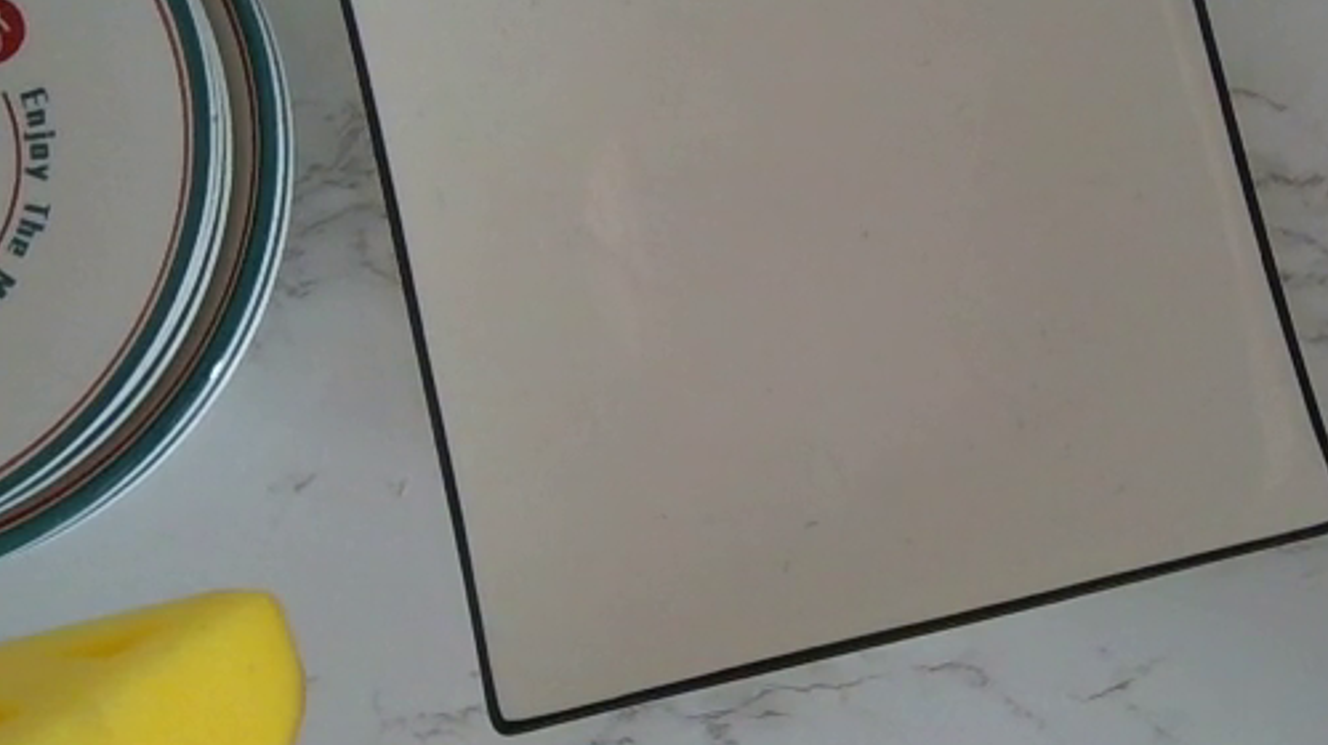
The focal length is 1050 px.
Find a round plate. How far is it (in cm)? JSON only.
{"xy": [91, 105], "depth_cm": 23.9}
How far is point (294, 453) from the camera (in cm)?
26.9
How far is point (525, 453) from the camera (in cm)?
25.7
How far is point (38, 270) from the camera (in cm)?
23.7
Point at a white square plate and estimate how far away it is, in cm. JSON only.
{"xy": [850, 312], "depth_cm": 27.6}
